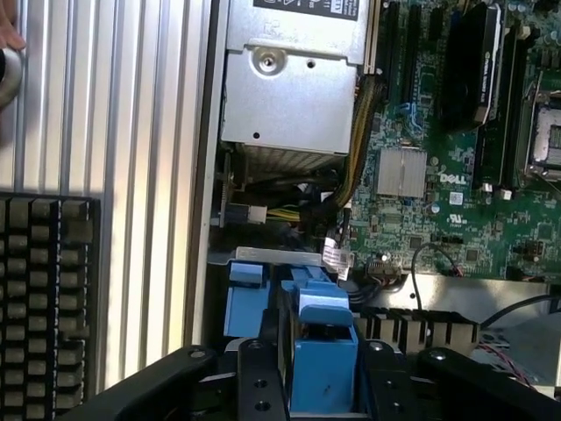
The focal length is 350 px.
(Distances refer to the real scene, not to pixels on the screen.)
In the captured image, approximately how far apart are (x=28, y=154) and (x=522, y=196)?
1.560 feet

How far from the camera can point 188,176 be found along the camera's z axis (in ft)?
1.094

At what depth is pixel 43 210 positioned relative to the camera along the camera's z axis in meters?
0.288

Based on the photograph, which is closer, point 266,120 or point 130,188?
point 266,120

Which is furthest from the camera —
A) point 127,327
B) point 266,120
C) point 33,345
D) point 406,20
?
point 127,327

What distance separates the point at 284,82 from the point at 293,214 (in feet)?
0.339

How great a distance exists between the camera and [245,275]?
17.4 cm

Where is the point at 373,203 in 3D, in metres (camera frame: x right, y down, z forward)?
(0.088, -0.011, 0.323)

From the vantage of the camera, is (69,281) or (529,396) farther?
(69,281)

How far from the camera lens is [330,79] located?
0.548 ft

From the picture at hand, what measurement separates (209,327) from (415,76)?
11.28 inches

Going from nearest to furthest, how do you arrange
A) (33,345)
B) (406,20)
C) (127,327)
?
(33,345), (406,20), (127,327)

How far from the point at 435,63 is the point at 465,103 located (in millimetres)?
76

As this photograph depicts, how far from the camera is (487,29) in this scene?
0.829ft

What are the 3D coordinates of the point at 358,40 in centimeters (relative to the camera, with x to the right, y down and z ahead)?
(3.8, -8.4, 16.6)

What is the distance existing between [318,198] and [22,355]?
0.940ft

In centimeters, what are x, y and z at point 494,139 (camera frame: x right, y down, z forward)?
(19.3, -6.8, 30.8)

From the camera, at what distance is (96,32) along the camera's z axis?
32.0cm

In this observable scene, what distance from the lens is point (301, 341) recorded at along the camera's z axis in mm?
112

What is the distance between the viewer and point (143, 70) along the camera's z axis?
32.5cm

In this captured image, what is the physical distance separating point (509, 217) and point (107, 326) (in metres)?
0.408

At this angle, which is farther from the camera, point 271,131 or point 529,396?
point 271,131

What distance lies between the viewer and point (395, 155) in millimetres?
314
